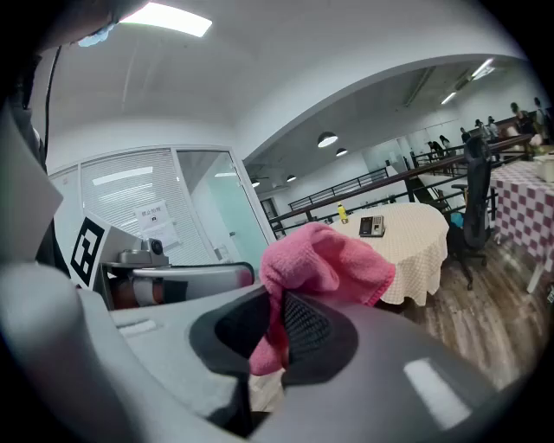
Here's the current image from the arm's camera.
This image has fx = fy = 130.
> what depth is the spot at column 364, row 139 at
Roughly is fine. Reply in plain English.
Estimated at 460 cm.
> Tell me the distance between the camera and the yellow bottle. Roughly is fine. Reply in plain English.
Roughly 117 cm.
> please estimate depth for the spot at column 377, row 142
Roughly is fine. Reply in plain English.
Roughly 441 cm.
